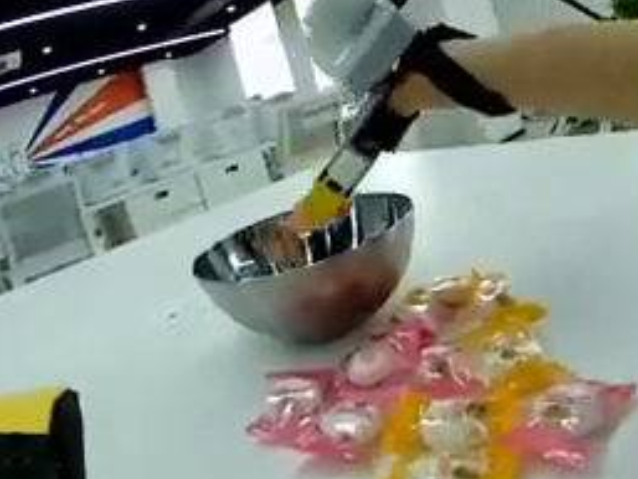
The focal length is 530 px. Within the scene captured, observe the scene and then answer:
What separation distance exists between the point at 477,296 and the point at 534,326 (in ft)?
0.18

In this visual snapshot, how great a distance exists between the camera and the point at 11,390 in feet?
1.64

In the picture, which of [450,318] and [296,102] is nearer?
[450,318]

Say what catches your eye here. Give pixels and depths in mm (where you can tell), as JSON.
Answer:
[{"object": "steel bowl", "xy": [304, 266]}, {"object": "white desk", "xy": [602, 261], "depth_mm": 408}]

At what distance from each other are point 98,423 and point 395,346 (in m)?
0.26

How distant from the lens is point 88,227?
90.46 inches

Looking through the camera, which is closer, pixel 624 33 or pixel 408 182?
pixel 624 33

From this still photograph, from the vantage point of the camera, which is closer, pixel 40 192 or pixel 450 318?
pixel 450 318

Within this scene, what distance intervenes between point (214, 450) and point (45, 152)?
7.13 m

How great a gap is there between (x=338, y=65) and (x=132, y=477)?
1.049ft

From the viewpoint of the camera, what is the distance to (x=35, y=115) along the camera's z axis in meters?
6.79

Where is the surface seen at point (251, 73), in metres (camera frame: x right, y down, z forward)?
(-0.834, -1.979, 6.076)

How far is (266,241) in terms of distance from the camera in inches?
20.36

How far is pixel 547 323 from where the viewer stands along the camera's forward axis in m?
0.36

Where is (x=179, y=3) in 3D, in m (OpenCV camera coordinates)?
(-1.732, -2.749, 5.683)

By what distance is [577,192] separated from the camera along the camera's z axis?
584 millimetres

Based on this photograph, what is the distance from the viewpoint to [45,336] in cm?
65.6

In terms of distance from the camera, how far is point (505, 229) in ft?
1.84
